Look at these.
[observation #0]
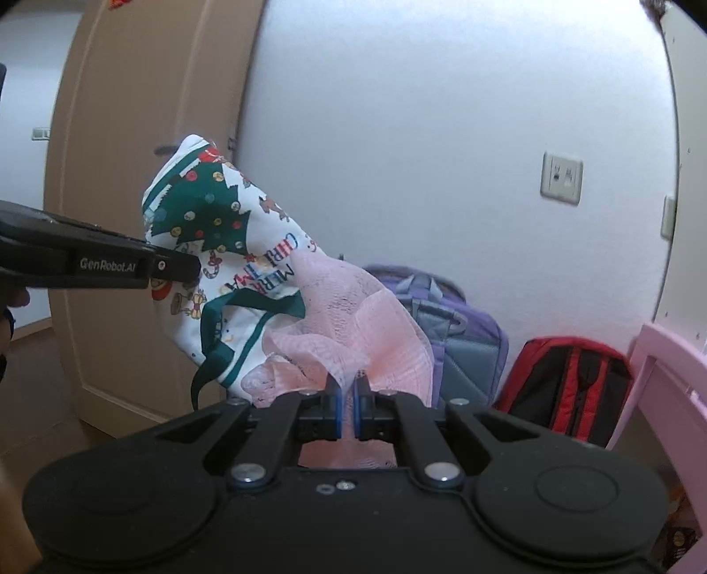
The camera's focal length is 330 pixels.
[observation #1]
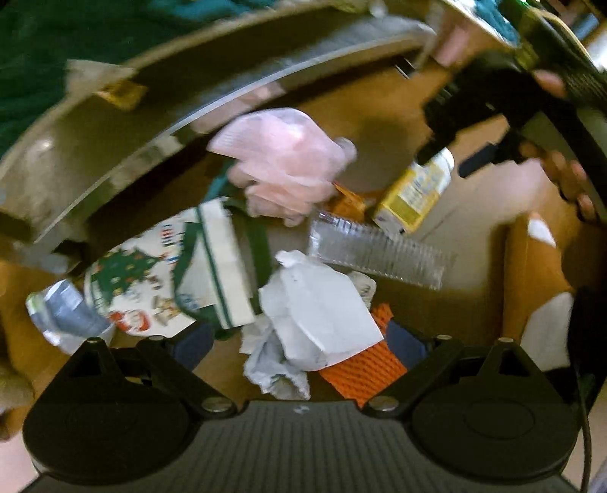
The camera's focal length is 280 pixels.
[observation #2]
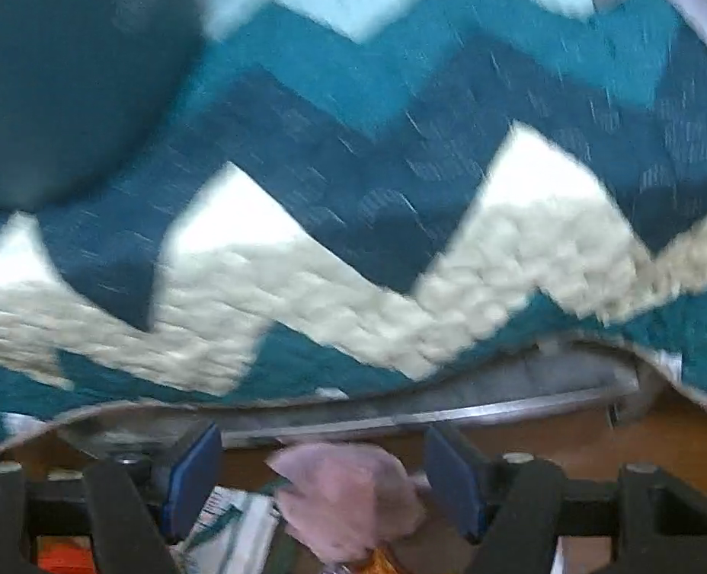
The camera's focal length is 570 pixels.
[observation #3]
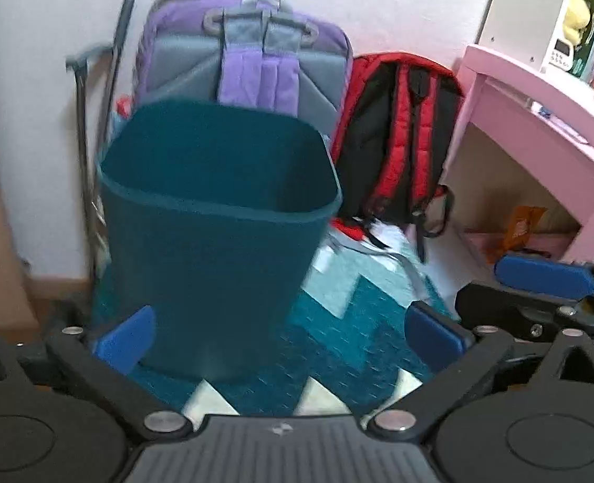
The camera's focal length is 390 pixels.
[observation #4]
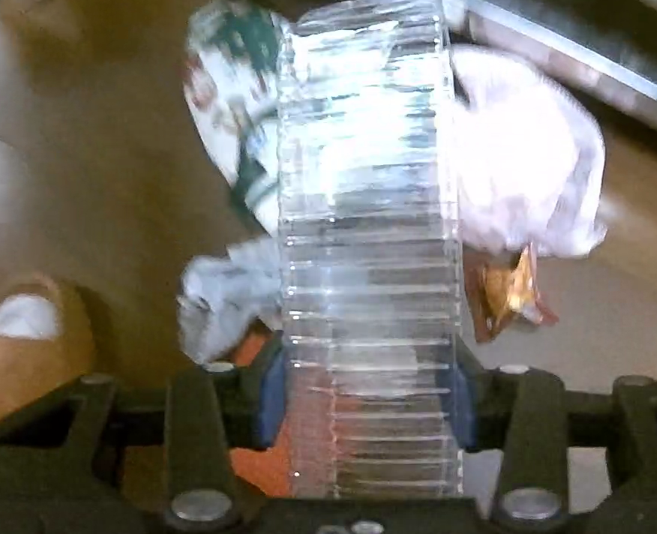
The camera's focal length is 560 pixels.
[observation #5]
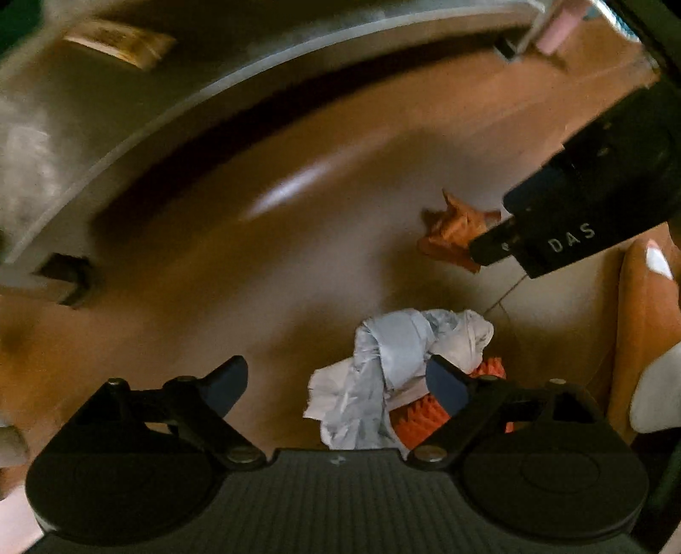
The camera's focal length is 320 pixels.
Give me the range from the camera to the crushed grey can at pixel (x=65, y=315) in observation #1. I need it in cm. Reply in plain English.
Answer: The crushed grey can at pixel (x=65, y=315) in observation #1 appears at a camera distance of 23.4 cm.
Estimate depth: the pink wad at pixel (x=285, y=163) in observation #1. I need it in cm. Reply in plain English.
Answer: The camera sees the pink wad at pixel (x=285, y=163) in observation #1 at a depth of 24.8 cm.
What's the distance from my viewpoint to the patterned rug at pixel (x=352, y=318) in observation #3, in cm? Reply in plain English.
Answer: The camera sees the patterned rug at pixel (x=352, y=318) in observation #3 at a depth of 63.4 cm.
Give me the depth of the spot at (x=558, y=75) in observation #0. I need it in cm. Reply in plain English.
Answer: The spot at (x=558, y=75) in observation #0 has a depth from the camera of 43.6 cm.
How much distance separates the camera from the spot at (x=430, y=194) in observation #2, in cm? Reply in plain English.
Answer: Along the camera's viewing axis, the spot at (x=430, y=194) in observation #2 is 25.6 cm out.
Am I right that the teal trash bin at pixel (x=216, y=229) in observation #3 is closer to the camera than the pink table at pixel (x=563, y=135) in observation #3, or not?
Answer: Yes
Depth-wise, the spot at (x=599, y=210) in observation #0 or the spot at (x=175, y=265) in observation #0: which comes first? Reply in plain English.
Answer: Of the spot at (x=599, y=210) in observation #0 and the spot at (x=175, y=265) in observation #0, the one in front from the camera's view is the spot at (x=175, y=265) in observation #0.
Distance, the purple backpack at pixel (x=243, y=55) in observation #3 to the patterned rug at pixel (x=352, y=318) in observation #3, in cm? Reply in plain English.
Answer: The distance from the purple backpack at pixel (x=243, y=55) in observation #3 to the patterned rug at pixel (x=352, y=318) in observation #3 is 43.2 cm.
